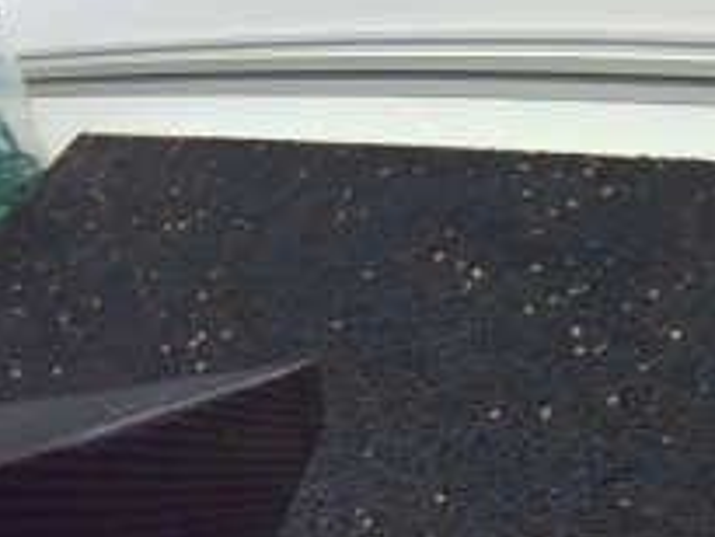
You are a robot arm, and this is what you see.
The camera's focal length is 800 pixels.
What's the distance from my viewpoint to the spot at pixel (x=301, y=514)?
358 mm
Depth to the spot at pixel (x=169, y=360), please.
456 mm
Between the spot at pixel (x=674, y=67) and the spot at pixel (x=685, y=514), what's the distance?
334 mm
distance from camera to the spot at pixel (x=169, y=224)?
557 mm
